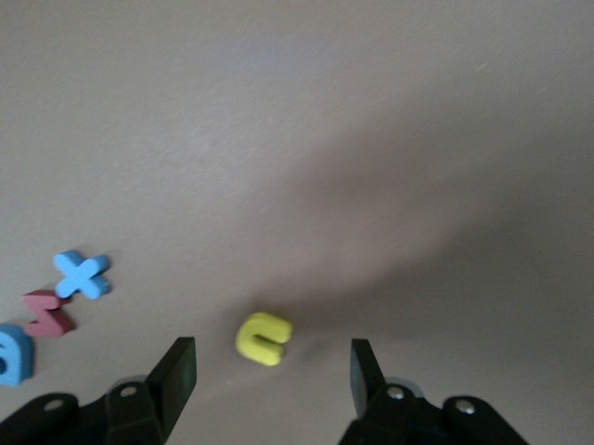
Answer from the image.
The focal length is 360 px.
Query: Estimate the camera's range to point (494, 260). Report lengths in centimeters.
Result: 17.1 cm
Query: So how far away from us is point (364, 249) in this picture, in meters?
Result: 0.177 m
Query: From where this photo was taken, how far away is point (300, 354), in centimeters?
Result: 19.1 cm
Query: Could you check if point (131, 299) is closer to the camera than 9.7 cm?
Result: no
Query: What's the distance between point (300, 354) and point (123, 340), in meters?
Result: 0.100 m
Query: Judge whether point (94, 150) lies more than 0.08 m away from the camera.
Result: yes
